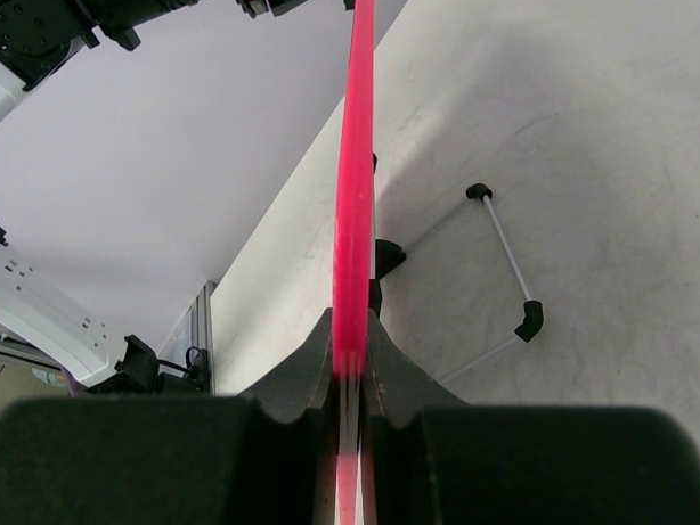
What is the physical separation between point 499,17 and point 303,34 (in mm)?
379

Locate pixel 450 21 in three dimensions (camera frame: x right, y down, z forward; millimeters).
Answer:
(128, -306, 562)

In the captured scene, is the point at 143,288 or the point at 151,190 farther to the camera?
the point at 143,288

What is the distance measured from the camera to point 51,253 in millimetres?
802

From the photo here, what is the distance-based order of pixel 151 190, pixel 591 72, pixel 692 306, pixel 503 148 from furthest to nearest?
pixel 151 190, pixel 503 148, pixel 591 72, pixel 692 306

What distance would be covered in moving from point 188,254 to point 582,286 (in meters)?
0.763

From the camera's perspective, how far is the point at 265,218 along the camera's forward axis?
80.9cm

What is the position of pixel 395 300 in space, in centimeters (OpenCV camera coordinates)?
(4.0, 3.4, 39.9)

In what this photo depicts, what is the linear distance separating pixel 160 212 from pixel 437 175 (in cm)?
58.2

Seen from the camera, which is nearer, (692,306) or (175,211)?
(692,306)

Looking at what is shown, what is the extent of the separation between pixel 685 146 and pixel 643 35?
0.113 m

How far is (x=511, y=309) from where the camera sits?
0.298m

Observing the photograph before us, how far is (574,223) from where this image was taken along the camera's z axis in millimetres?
288

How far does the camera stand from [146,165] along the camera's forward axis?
0.775 m

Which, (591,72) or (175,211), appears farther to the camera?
(175,211)

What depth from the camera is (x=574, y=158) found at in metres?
0.311

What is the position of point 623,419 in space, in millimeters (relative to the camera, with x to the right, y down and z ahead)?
(20, 11, 31)

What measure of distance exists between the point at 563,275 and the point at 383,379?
23.2cm

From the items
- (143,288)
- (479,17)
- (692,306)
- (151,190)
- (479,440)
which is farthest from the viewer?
(143,288)

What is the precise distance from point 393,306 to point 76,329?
15.17 inches

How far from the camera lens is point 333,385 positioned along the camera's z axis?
0.087m

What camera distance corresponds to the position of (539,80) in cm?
37.7

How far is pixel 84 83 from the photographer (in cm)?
69.3
